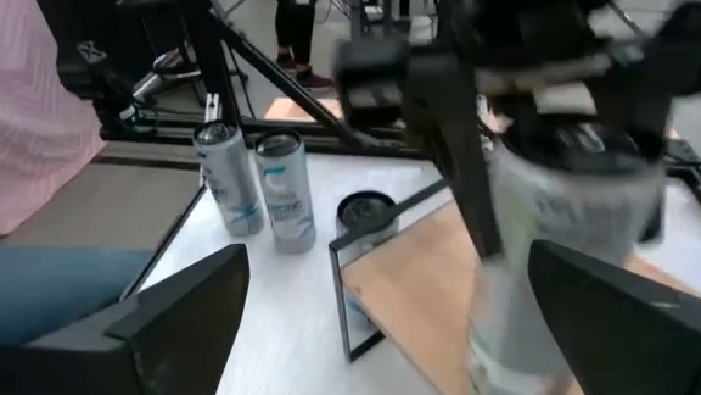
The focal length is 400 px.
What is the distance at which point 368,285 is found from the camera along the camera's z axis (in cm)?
30.5

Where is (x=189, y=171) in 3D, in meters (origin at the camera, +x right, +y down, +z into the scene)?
(-0.836, -0.136, 2.044)

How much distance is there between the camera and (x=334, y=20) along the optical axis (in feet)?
10.348

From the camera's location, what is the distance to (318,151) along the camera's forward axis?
691 mm

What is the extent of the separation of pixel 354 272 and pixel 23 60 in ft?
7.748

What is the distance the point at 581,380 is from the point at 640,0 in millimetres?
4201

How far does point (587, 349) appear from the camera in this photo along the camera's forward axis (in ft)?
0.277

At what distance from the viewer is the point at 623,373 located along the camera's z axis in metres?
0.075

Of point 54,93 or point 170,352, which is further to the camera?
point 54,93

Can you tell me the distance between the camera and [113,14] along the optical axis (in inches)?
88.38

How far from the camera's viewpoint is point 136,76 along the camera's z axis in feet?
8.551

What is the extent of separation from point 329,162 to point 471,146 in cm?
51.8

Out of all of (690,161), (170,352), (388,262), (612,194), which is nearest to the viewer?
(170,352)

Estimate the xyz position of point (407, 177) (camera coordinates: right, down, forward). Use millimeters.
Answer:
(89, -32, 626)

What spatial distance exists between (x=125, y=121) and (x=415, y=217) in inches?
24.99

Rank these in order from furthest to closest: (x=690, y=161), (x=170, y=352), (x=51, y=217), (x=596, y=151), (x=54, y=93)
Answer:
(x=54, y=93), (x=51, y=217), (x=690, y=161), (x=596, y=151), (x=170, y=352)

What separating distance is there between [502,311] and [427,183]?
446mm

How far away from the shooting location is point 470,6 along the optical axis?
0.174m

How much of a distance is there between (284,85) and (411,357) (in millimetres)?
476

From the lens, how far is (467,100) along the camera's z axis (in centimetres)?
16.0

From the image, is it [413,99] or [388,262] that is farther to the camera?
[388,262]

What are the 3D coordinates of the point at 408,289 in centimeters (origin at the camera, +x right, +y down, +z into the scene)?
(4.4, 7.0, 30.0)
